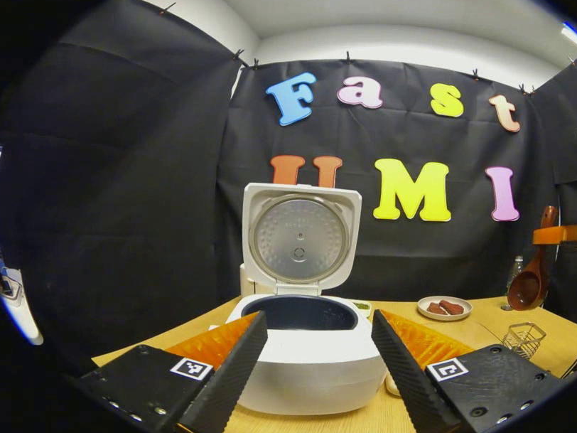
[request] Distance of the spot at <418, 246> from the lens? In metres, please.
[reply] 0.786 m from the camera.
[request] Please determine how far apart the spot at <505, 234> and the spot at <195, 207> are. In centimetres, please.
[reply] Best guess: 137.0 cm.
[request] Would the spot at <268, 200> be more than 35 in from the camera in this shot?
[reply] No
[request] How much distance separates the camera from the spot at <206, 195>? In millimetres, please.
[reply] It's roughly 957 mm from the lens.
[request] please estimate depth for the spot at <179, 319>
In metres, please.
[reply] 0.801 m or so.
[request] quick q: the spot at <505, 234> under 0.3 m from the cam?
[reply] No
